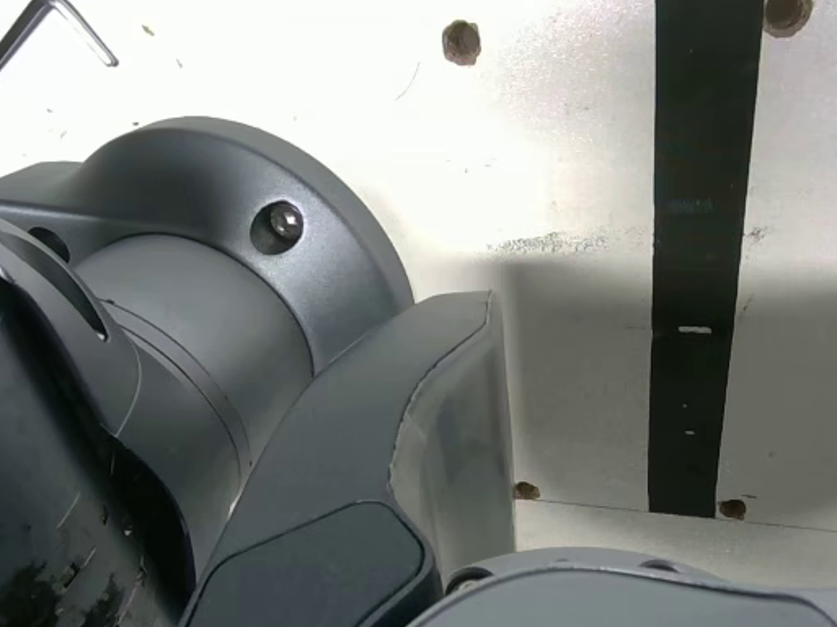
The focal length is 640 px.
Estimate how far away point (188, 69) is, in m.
0.153
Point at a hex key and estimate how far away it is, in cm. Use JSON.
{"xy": [35, 12], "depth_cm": 15.4}
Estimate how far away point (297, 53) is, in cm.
14.5
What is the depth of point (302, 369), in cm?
16.2
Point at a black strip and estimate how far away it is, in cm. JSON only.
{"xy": [697, 242], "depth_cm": 14.8}
